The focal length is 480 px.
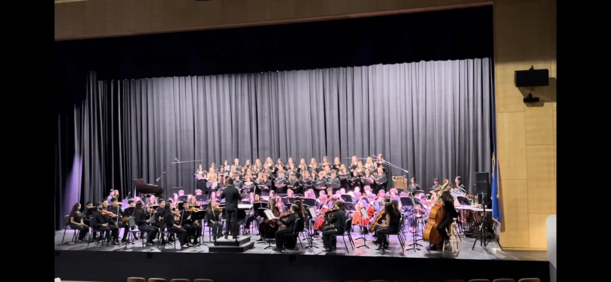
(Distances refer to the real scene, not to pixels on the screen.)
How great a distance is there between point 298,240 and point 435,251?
3128mm

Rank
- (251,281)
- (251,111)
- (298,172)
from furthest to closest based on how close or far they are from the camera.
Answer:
(251,111)
(298,172)
(251,281)

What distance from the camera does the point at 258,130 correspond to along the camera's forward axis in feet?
51.1

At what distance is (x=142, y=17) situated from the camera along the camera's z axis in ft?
39.9

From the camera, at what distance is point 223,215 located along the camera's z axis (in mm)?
10820

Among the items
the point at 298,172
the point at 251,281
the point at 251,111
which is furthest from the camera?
the point at 251,111

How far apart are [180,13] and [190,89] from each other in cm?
439

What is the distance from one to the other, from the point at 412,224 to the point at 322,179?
2.73m

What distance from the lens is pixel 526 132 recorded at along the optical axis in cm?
1025

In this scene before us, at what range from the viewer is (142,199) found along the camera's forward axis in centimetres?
1344

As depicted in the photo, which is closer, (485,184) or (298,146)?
(485,184)

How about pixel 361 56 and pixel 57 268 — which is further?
pixel 361 56

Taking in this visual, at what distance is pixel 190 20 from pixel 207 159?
213 inches

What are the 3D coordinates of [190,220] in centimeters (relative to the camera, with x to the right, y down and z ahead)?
(-248, 170, 1035)

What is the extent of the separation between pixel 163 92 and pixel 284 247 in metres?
8.29

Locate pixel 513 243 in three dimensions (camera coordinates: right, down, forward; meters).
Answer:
(4.37, 2.15, 10.12)

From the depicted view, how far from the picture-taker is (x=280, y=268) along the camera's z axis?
9477mm

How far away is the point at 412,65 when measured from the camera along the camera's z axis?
14445mm

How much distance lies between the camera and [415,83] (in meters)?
14.4

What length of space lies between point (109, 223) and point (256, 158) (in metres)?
5.55

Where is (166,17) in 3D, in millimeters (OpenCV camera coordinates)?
(-3478, -3096, 12039)

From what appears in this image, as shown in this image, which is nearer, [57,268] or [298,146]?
[57,268]

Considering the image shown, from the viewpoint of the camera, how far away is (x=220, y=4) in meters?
11.9
